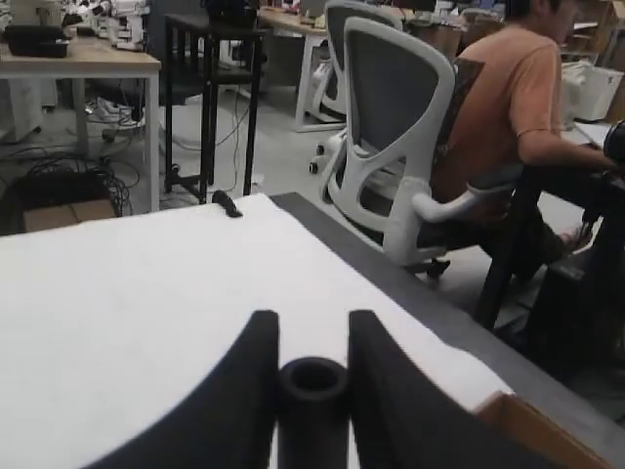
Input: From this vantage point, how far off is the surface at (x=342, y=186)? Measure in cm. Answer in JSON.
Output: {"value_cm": 159}
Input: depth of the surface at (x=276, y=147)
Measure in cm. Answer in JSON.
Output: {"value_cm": 323}
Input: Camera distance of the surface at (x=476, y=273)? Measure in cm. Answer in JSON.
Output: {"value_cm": 197}
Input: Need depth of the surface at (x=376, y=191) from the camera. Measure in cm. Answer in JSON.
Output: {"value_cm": 156}
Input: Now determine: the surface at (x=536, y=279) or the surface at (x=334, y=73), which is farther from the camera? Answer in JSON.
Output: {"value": "surface at (x=334, y=73)"}
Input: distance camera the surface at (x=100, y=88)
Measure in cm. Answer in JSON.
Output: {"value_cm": 263}
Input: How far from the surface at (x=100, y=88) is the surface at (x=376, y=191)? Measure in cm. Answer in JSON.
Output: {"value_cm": 184}
